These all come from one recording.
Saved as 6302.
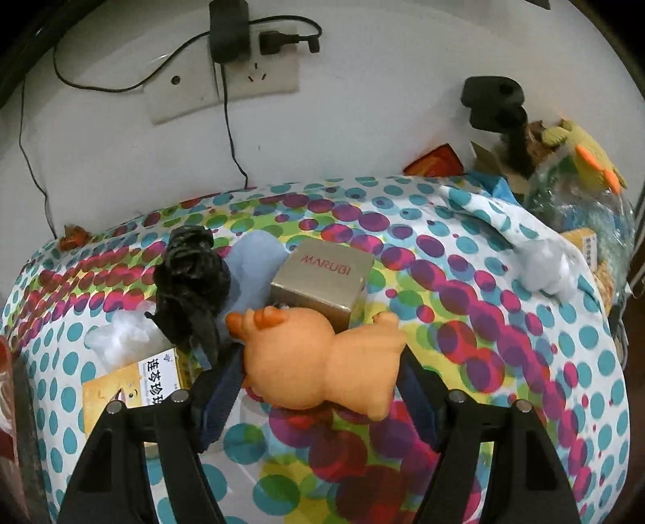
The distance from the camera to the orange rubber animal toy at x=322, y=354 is 100 millimetres.
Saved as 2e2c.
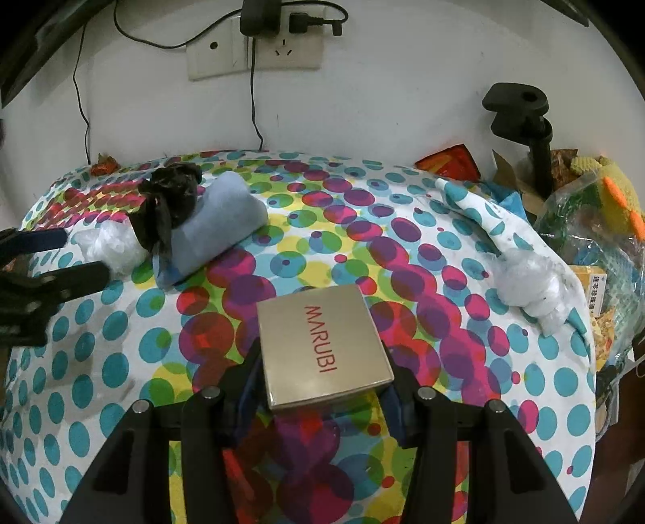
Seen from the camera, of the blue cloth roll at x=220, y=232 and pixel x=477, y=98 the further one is pixel x=477, y=98.
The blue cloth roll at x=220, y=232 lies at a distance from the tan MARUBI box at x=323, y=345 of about 111 millimetres.
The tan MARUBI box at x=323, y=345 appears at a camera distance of 85 millimetres.
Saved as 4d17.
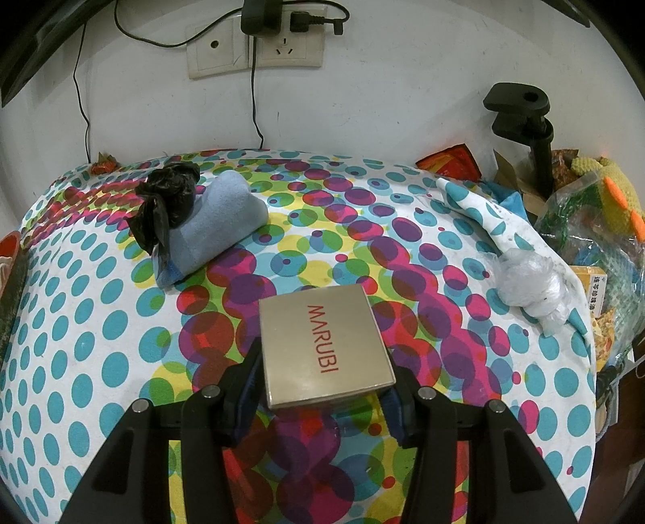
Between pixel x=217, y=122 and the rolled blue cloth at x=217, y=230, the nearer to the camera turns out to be the rolled blue cloth at x=217, y=230.
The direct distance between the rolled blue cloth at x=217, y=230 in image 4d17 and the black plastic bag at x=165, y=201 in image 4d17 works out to 41 millimetres.
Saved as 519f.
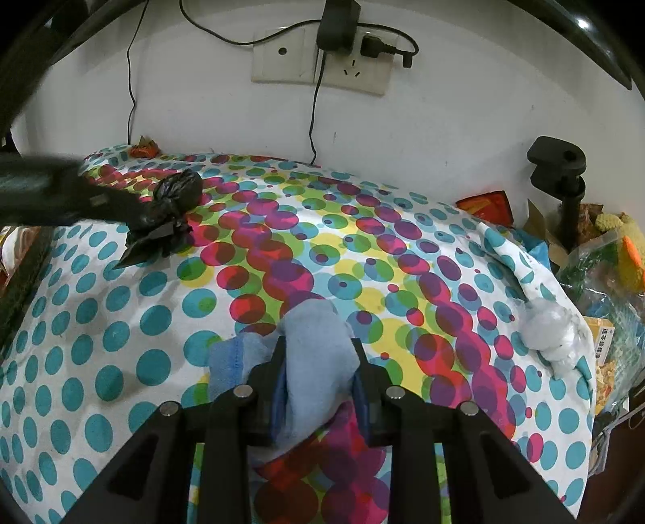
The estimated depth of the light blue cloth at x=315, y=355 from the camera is 90 millimetres.
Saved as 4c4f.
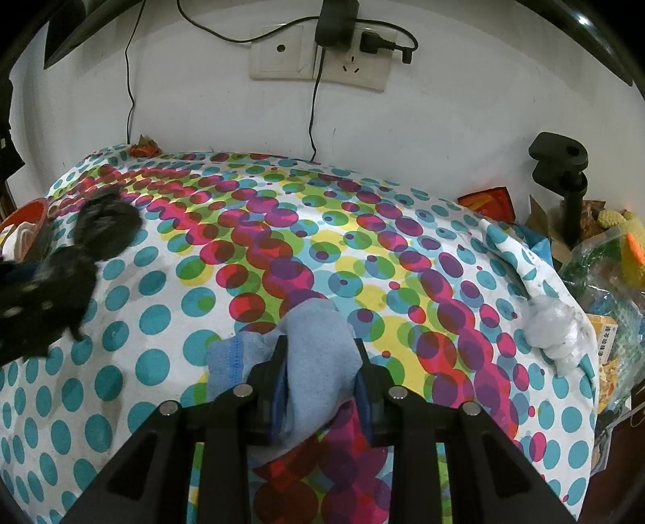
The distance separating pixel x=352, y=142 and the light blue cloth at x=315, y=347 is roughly 275 millimetres.
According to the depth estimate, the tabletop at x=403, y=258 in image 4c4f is 198 millimetres from the camera.
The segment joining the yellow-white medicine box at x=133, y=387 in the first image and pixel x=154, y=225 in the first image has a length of 223 millimetres.
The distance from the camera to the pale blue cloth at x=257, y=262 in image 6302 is 141 millimetres.
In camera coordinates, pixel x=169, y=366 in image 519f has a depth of 119 millimetres.
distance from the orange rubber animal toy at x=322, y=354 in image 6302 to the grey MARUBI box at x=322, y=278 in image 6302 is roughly 41 millimetres
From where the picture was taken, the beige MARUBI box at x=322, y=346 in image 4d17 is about 84 millimetres away.
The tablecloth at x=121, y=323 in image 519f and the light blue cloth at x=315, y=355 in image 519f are 140 millimetres apart.
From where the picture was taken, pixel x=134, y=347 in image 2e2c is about 119 millimetres away.
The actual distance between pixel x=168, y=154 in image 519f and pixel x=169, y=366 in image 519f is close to 380 millimetres.
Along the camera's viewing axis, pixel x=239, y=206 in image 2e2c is 157 millimetres out.
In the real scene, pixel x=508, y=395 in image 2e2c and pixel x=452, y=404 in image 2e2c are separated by 89 millimetres, point to point.
